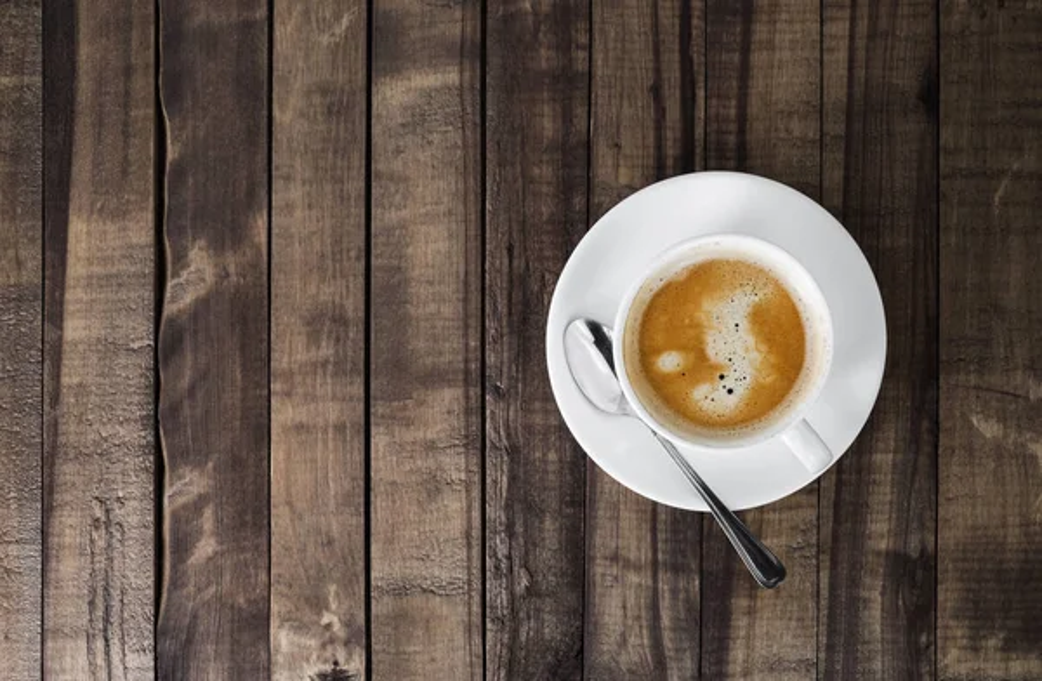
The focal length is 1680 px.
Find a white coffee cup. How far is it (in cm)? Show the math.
Location: (813, 327)
Edges: (688, 242), (817, 471)
Apparent span = sqrt((817 - 688)^2 + (471 - 242)^2) = 263 px
Physical span ≈ 11.1 cm
Depth = focal length * physical span / apparent span = 1680 * 11.1 / 263 = 70.9 cm
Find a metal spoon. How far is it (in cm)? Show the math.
Location: (617, 403)
Edges: (565, 330), (777, 584)
Apparent span = sqrt((777 - 565)^2 + (584 - 330)^2) = 331 px
Physical span ≈ 14.5 cm
Depth = focal length * physical span / apparent span = 1680 * 14.5 / 331 = 73.6 cm
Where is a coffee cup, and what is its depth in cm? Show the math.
Location: (726, 346)
Edges: (652, 263), (829, 464)
Apparent span = sqrt((829 - 652)^2 + (464 - 263)^2) = 268 px
Physical span ≈ 11.5 cm
Depth = focal length * physical span / apparent span = 1680 * 11.5 / 268 = 72.1 cm
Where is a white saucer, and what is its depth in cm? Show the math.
Location: (669, 228)
Edges: (686, 506), (745, 176)
Apparent span = sqrt((745 - 686)^2 + (506 - 176)^2) = 335 px
Physical span ≈ 14.6 cm
Depth = focal length * physical span / apparent span = 1680 * 14.6 / 335 = 73.2 cm
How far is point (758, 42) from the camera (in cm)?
77.3
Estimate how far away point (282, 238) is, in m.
0.79
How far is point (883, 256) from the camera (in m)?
0.77
